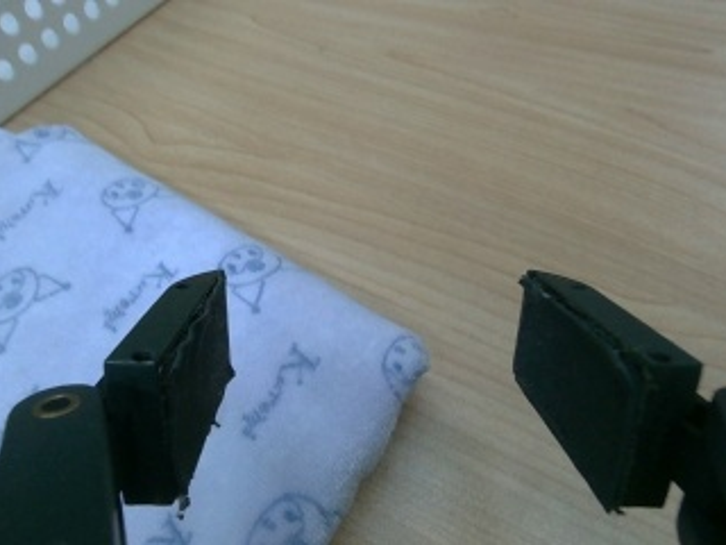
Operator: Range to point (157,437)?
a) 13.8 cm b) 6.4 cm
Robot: b
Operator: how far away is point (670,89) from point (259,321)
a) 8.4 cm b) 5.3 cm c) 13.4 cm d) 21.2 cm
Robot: d
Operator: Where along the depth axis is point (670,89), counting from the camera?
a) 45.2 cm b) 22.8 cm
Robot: b
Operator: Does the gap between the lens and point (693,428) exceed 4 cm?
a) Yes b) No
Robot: a
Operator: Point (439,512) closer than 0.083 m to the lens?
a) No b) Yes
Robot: a
